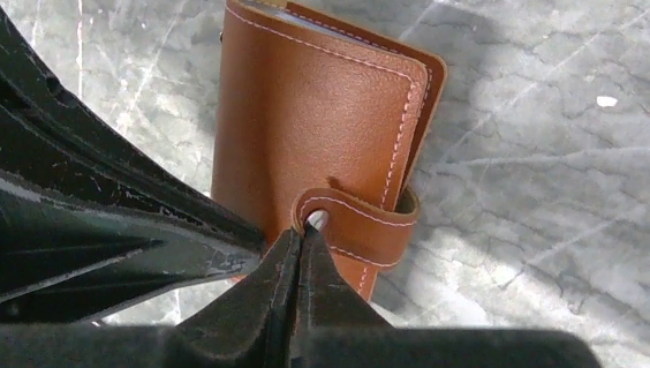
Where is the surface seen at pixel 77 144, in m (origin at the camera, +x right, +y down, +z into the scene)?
(-0.063, -0.010, 0.127)

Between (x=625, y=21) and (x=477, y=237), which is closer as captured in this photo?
(x=625, y=21)

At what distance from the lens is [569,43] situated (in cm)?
12.4

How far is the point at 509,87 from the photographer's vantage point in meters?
0.135

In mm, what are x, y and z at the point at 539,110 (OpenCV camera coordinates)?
(57, -20, 133)

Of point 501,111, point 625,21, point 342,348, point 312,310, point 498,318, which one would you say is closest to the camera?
point 342,348

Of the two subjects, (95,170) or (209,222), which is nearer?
(95,170)

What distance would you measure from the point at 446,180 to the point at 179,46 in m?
0.119

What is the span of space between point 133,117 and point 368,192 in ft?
0.457

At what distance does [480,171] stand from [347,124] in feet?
0.141

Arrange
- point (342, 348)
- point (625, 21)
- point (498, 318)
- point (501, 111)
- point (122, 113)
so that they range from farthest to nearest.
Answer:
1. point (122, 113)
2. point (498, 318)
3. point (501, 111)
4. point (625, 21)
5. point (342, 348)

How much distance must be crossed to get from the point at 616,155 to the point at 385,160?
0.191 ft

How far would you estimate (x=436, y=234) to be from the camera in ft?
0.536

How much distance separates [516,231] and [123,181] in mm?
112

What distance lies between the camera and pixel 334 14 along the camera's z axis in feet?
0.513

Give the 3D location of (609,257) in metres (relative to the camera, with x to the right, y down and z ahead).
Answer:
(0.077, 0.020, 0.136)

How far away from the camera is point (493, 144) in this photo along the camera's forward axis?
14.3 cm

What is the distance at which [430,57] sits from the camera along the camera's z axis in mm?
133

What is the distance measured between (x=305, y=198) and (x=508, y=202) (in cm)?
5.9

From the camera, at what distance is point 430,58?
13.4 centimetres

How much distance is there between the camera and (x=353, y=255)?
0.494 feet

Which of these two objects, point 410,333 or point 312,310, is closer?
point 410,333

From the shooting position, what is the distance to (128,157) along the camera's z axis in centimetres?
14.0
